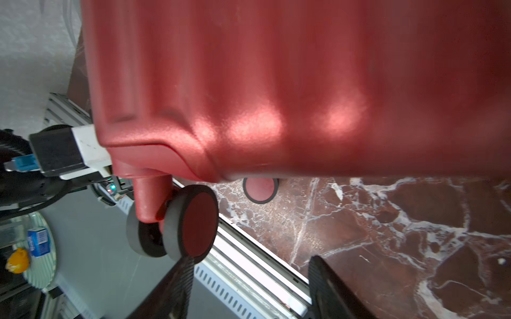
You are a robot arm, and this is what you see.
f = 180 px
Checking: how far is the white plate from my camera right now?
0.574 m

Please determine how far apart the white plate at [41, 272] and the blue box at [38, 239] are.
0.126 m

